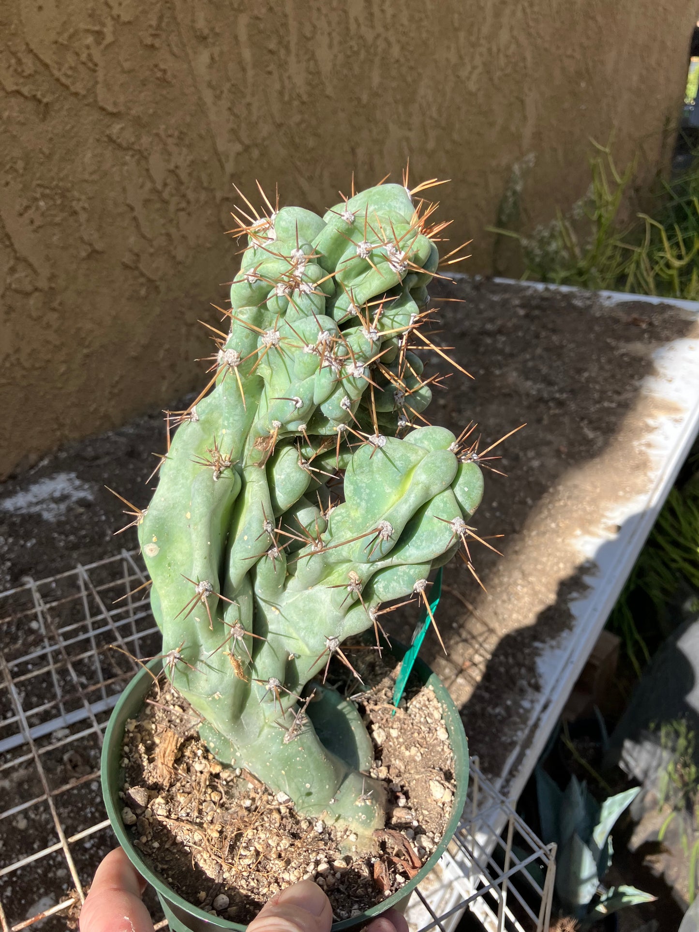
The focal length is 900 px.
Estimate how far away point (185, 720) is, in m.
0.34
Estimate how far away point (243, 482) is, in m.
0.28
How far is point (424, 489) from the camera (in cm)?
26.2
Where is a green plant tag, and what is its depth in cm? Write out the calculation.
Position in the image: (417, 639)
Edges: (393, 712), (441, 567)
Apparent span = √((441 - 393)² + (712 - 567)²) = 153 px
Physical span ≈ 5.3 cm
Distance from the camera = focal length × physical span / apparent span = 900 × 5.3 / 153 = 31.2 cm
